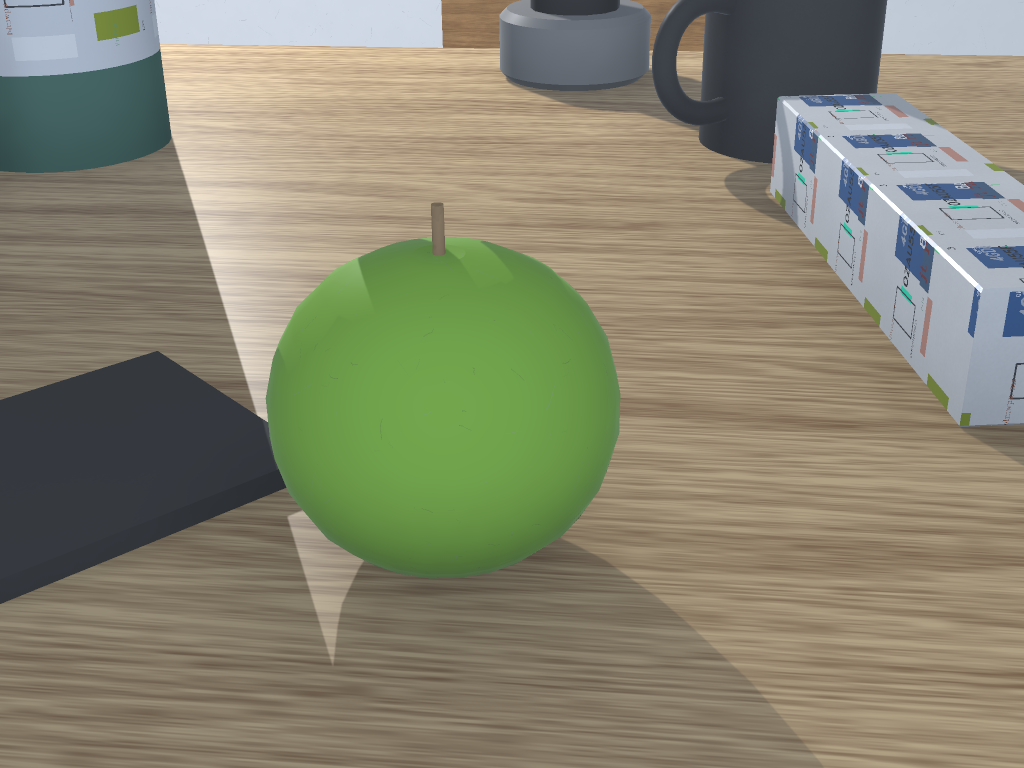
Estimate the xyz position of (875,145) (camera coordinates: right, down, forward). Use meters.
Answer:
(0.119, -0.078, 0.428)

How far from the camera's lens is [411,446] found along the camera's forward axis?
0.237 meters

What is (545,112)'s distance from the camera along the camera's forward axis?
2.031 ft

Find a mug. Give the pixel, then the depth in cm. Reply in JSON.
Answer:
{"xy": [766, 63], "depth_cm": 52.4}

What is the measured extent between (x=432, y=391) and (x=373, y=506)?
1.00 inches

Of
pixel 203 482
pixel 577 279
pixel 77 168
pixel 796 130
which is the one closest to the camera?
pixel 203 482

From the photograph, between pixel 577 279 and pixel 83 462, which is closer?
pixel 83 462

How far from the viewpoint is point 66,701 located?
0.791 feet

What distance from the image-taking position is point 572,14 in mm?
652

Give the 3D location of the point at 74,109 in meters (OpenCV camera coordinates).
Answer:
(-0.179, -0.112, 0.532)

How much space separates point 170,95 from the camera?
65.7 cm

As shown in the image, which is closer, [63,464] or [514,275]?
[514,275]

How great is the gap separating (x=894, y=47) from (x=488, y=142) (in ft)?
10.236

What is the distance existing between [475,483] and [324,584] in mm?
53

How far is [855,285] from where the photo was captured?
0.408 meters

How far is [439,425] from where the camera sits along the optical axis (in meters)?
0.236

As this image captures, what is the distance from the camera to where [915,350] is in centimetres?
36.0

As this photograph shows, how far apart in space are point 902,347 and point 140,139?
1.118ft
